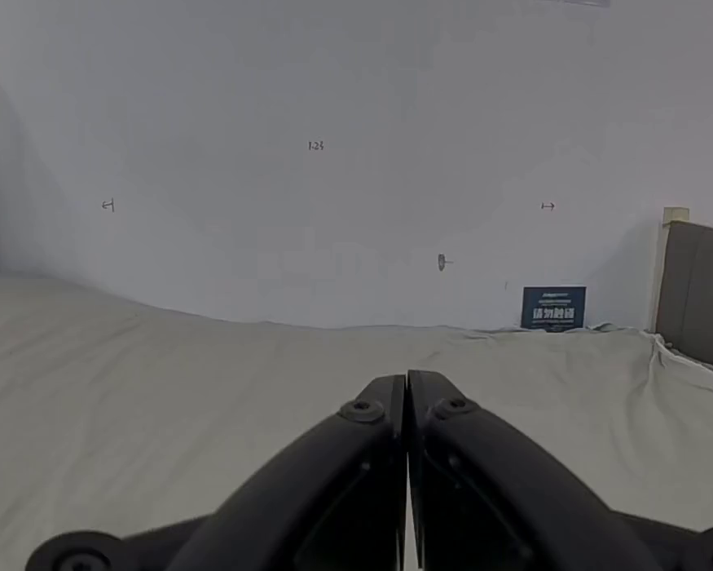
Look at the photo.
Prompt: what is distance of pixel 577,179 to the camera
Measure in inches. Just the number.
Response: 42.6

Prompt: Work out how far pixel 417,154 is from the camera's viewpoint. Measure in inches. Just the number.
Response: 44.1

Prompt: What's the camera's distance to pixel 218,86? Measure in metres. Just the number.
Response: 1.143

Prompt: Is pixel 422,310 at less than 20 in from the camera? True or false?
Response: False.

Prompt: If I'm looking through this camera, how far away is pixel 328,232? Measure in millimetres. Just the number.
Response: 1195

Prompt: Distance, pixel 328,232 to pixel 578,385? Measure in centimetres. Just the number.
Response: 70.5

